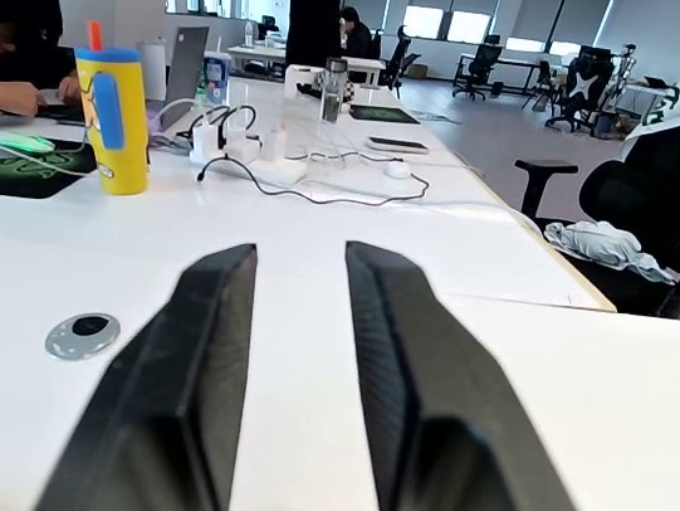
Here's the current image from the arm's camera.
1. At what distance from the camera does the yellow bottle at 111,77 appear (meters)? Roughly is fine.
0.51 m.
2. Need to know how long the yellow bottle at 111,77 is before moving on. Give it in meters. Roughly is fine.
0.20 m.
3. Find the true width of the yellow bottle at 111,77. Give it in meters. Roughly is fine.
0.08 m.
